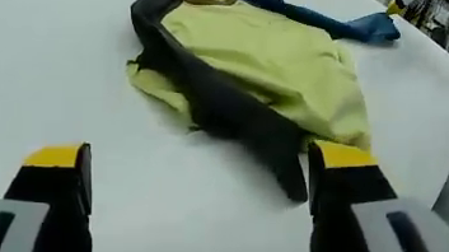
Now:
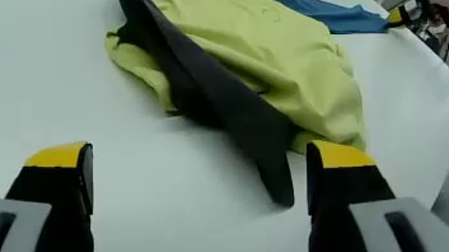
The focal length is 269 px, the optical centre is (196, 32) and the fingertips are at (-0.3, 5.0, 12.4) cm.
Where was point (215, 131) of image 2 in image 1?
[233, 142]
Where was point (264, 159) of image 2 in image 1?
[278, 163]
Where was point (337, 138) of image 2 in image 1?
[341, 138]
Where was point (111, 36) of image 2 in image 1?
[131, 63]
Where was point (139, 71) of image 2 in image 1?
[160, 94]
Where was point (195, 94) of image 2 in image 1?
[211, 110]
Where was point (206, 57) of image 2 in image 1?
[218, 76]
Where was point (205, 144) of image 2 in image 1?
[224, 154]
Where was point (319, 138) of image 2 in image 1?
[323, 139]
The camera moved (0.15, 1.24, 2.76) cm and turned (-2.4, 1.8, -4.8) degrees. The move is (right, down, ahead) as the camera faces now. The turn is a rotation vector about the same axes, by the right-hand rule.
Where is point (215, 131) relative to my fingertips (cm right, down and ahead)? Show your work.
In image 1: (233, 142)
Lens distortion: small
Corrected for the turn = (233, 142) rotated by (2.4, -1.8, 4.8) degrees = (215, 131)
Disparity in x = 215 - 215 = 0 px, too small to triangulate
Estimated depth: about 22.0 cm
Right of the camera: about 1.6 cm
Down from the camera: about 8.5 cm
From the fingertips = (right, down, depth) - fingertips = (1.6, 8.5, 22.0) - (-0.3, 5.0, 12.4) = (1.9, 3.5, 9.6) cm
Between the fingers? no
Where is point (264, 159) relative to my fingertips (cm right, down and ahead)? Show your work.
In image 1: (278, 163)
Lens distortion: too large to triangulate
Estimated depth: about 19.0 cm
Right of the camera: about 5.3 cm
Down from the camera: about 10.0 cm
From the fingertips = (right, down, depth) - fingertips = (5.3, 10.0, 19.0) - (-0.3, 5.0, 12.4) = (5.6, 5.0, 6.6) cm
Between the fingers? no
